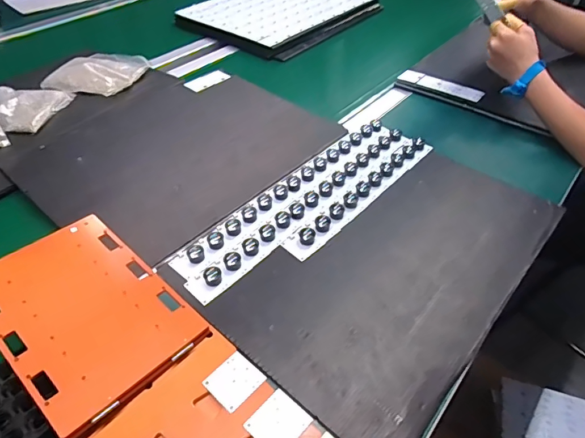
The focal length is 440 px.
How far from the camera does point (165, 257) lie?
0.584m

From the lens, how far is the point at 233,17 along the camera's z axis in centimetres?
113.1

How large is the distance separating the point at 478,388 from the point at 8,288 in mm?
901

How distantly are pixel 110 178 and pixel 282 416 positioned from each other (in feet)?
1.549

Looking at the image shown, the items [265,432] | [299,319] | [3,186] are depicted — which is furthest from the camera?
[3,186]

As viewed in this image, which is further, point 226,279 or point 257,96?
point 257,96

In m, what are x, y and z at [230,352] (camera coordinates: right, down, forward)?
(-0.064, 0.137, 0.450)

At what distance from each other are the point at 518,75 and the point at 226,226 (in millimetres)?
573

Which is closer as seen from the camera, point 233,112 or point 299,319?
point 299,319

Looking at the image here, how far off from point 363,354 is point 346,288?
90 millimetres

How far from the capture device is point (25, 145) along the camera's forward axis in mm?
758

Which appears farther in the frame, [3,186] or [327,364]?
[3,186]

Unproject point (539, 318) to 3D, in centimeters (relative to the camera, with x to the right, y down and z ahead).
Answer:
(67.8, 27.4, 119.5)

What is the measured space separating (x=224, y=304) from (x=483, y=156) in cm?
60.1

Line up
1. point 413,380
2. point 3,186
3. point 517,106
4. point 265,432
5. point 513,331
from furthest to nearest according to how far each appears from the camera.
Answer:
point 513,331 > point 517,106 > point 3,186 > point 413,380 > point 265,432

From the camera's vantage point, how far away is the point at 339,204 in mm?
634

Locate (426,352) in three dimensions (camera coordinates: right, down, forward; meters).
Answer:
(0.148, 0.148, 0.480)

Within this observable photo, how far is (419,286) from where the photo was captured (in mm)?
552

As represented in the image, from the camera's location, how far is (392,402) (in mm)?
441

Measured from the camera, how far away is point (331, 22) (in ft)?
3.772

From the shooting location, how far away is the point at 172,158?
0.716m

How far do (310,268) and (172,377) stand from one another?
0.216 meters

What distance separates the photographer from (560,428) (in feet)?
2.926
